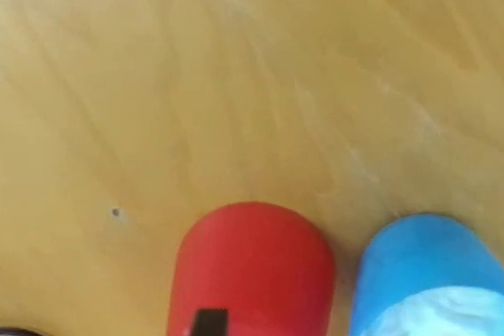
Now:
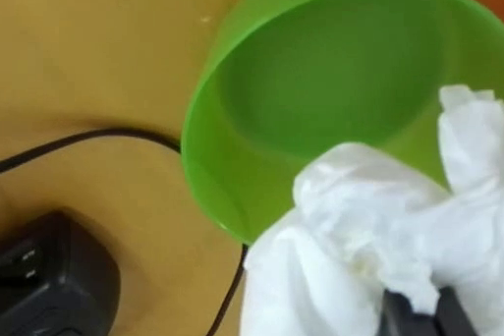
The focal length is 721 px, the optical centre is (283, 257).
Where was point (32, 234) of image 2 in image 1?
out of view
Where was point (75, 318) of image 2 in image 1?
out of view
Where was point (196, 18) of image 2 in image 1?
out of view
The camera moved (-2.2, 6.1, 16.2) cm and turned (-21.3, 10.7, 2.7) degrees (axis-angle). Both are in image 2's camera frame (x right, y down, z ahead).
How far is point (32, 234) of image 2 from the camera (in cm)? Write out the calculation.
Match in image 1: out of view, so can't triangulate
Estimated depth ≈ 30.2 cm
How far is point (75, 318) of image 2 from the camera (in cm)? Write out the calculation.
Match in image 1: out of view, so can't triangulate
Estimated depth ≈ 30.7 cm
